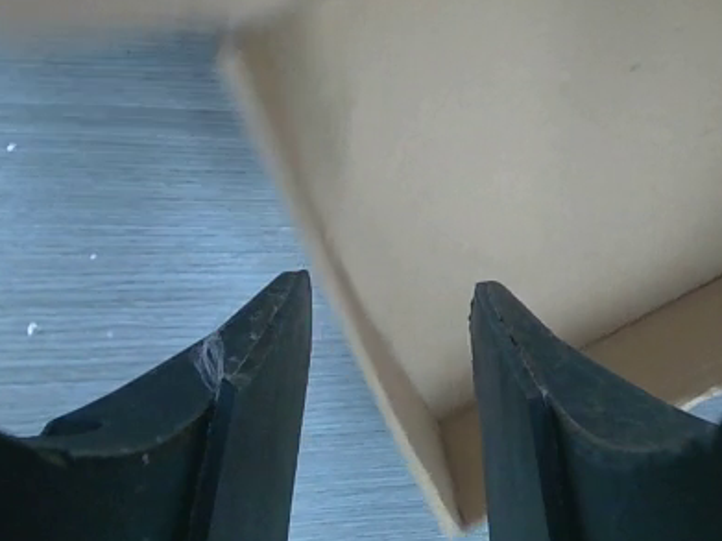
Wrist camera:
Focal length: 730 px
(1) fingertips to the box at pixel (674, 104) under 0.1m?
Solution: No.
